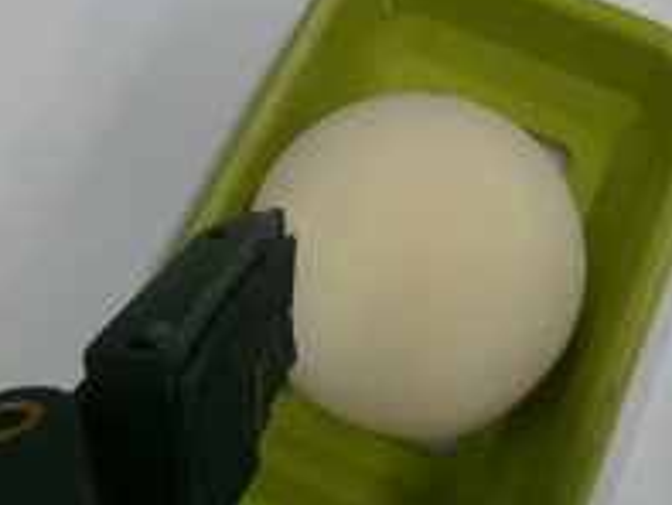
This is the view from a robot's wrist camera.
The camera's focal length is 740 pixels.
[INFO] est. distance pixel [233, 448] to the green tray at [636, 73]: 12.6 centimetres.
[INFO] distance camera to the green tray at [636, 73]: 15.8 centimetres.
[INFO] distance camera to pixel [451, 428]: 13.8 centimetres.
